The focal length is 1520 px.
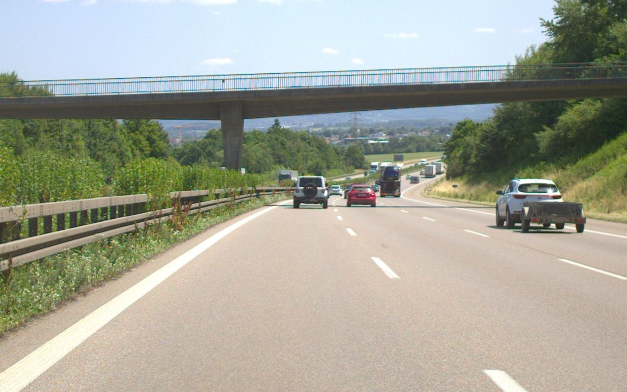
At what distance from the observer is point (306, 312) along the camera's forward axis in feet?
55.0

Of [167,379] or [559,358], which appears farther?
[559,358]

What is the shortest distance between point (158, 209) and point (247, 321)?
59.4 feet

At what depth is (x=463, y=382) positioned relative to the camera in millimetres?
11234

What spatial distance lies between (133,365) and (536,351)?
3636 millimetres

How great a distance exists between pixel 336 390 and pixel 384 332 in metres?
3.95

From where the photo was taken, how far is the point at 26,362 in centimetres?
1207

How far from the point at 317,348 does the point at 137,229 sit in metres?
16.2

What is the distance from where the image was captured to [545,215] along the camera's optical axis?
45.1 metres

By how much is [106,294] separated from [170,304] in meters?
1.60

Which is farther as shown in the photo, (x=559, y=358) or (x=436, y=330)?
(x=436, y=330)

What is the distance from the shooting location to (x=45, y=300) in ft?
53.3

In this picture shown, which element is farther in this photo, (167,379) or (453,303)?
(453,303)

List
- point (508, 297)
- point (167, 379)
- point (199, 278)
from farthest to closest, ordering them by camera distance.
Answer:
point (199, 278) > point (508, 297) > point (167, 379)

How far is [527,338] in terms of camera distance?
47.0 feet

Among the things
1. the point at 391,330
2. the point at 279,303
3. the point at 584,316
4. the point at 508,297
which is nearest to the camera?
the point at 391,330

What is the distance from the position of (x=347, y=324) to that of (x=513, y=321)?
189 cm

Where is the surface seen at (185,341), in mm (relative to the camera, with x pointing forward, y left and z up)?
(13789, 1160, -1308)

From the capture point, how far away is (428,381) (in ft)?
37.1

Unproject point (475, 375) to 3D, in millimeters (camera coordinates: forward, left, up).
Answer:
(11731, -1248, -1371)

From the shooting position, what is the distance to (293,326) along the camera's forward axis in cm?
1523

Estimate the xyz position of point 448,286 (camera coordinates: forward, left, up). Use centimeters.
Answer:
(2098, -185, -124)

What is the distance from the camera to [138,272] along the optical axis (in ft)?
75.6
